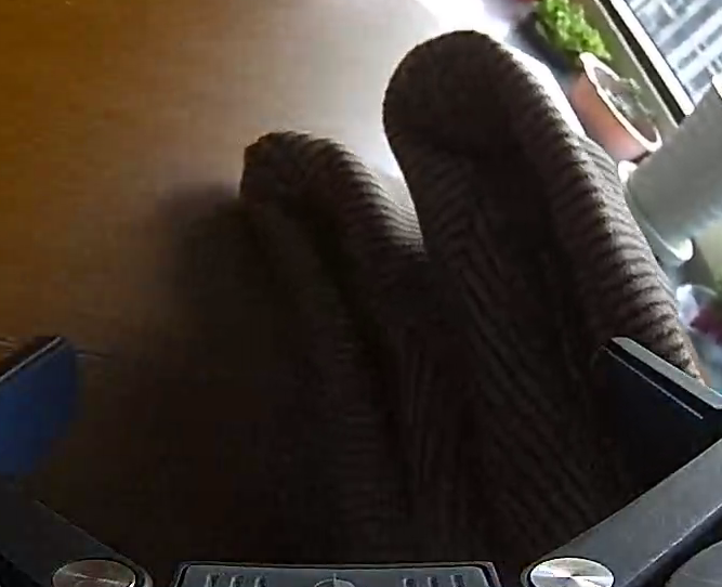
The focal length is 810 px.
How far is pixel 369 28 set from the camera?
39.5cm

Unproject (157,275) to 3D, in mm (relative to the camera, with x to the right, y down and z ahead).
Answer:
(-55, -4, 216)

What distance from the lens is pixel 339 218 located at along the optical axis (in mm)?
218

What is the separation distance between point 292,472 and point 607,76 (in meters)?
2.38

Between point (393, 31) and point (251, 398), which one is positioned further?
point (393, 31)

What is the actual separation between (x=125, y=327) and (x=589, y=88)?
7.254 ft

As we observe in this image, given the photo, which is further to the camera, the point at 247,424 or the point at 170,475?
the point at 247,424

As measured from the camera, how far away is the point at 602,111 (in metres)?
2.19

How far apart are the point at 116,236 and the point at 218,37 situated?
0.397 feet

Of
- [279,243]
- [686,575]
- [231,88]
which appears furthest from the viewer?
[231,88]

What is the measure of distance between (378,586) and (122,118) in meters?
0.20

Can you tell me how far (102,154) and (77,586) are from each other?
0.18 m

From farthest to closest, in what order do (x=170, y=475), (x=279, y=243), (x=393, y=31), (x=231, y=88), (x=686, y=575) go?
(x=393, y=31) → (x=231, y=88) → (x=279, y=243) → (x=170, y=475) → (x=686, y=575)

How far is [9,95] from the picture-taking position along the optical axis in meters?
0.21

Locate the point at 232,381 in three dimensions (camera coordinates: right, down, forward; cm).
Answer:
(-3.4, 2.4, 21.5)

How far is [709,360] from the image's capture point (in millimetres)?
1943

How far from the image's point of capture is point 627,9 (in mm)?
2652

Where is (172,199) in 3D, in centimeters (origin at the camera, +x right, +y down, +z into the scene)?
(-5.6, -2.7, 23.5)

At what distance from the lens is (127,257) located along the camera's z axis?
0.21 meters

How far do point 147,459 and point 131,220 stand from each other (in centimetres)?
7.1

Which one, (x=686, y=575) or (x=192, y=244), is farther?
(x=192, y=244)

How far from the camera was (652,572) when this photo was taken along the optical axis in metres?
0.07

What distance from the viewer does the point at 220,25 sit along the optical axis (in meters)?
0.30
